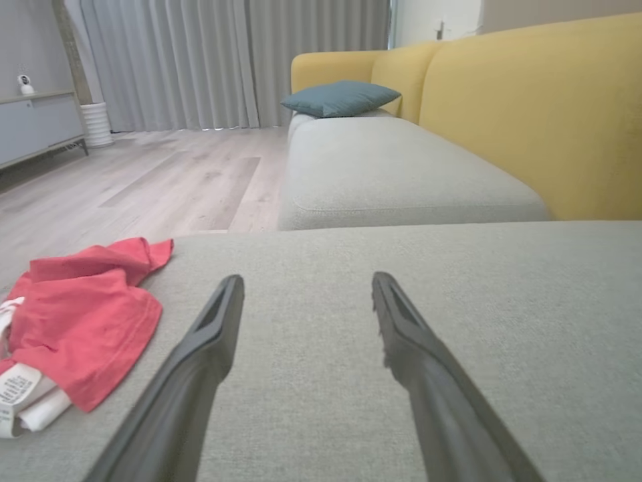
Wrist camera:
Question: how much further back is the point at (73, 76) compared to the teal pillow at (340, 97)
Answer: 1.07 m

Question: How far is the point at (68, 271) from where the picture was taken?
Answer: 0.29 m

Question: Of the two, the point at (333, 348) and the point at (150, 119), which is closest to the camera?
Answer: the point at (333, 348)

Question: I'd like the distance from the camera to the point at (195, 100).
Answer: 3.55 m

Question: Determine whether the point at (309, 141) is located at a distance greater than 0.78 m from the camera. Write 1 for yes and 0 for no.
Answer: 1

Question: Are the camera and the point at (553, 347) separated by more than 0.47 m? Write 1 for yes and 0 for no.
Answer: 0

